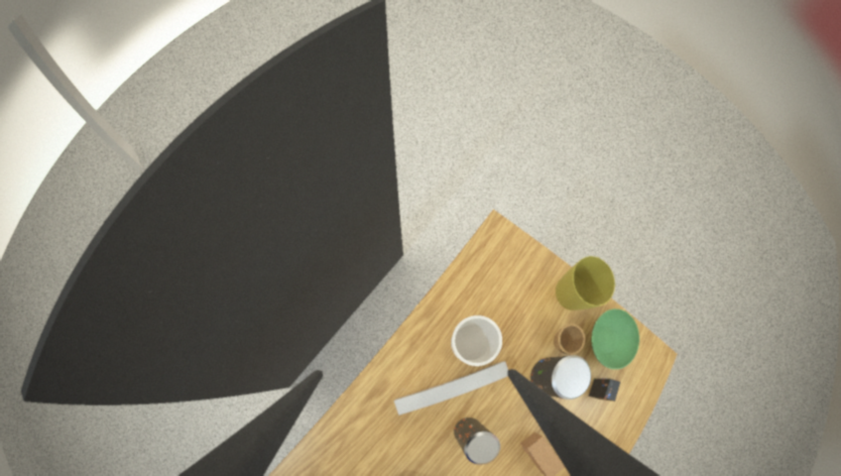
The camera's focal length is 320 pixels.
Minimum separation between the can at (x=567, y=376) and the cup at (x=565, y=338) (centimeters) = 0.9
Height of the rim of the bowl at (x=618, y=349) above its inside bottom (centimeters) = 3.4
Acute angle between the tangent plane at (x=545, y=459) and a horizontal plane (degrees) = 0
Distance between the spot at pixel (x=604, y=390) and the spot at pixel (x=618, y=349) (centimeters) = 11.3
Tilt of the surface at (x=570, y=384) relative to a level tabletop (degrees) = 0
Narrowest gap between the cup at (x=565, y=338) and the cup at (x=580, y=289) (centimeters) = 3.2
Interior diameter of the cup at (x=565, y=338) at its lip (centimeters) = 5.1
